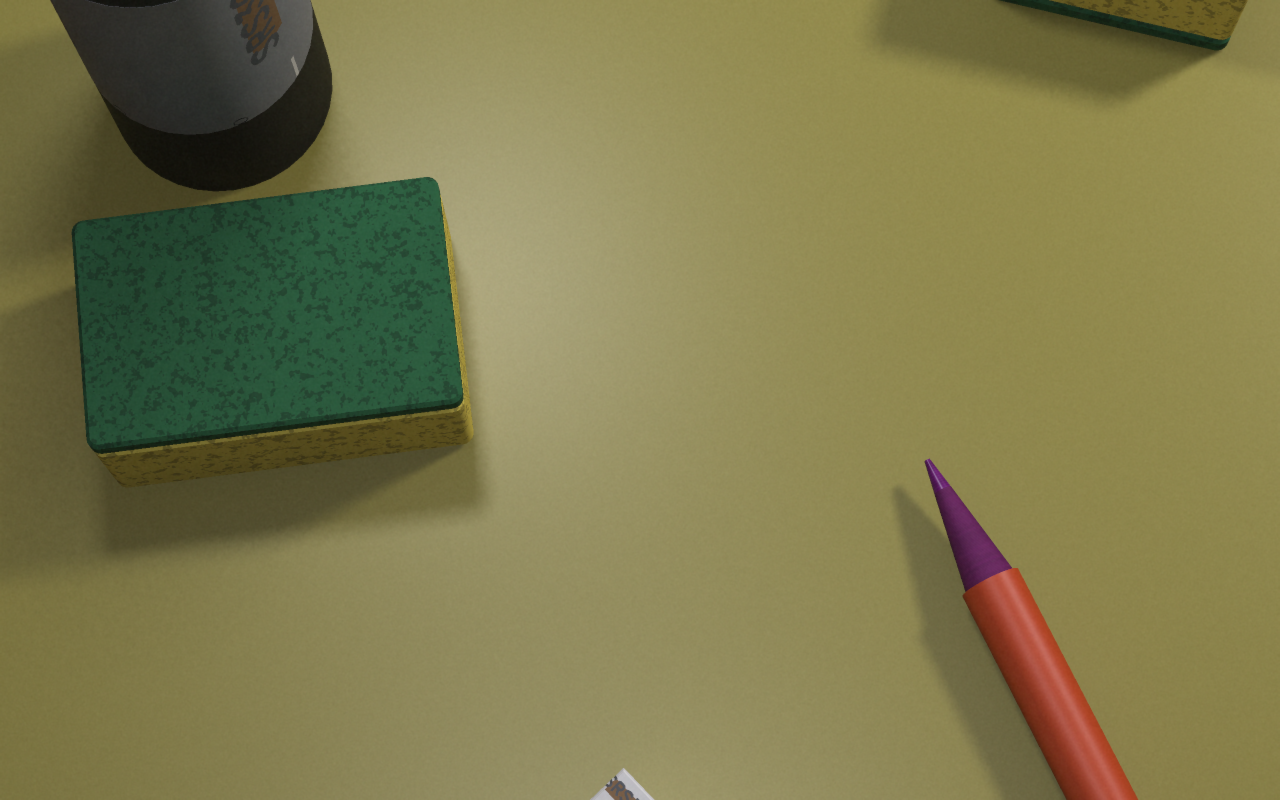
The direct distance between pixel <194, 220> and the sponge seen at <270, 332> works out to 36 mm.
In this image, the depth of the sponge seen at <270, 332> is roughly 662 mm.
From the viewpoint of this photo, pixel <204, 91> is 653 mm away.
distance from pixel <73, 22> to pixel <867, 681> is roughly 254 mm
